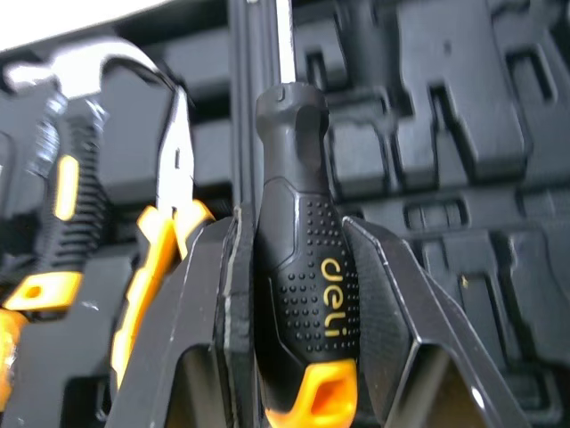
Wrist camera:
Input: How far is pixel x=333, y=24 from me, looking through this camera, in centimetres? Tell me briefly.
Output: Depth: 17.2 cm.
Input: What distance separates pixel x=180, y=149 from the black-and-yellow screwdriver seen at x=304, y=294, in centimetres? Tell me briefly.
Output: 12.2 cm
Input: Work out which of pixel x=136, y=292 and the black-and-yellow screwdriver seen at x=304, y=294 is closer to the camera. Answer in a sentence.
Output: The black-and-yellow screwdriver seen at x=304, y=294 sits closer.
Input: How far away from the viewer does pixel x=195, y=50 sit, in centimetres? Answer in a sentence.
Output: That's 18.2 cm.
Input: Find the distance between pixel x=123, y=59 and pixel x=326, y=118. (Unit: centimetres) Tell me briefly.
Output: Roughly 15.1 cm in a straight line.
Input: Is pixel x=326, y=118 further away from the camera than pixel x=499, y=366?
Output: no
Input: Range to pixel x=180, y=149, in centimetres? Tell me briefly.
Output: Approximately 17.0 cm.
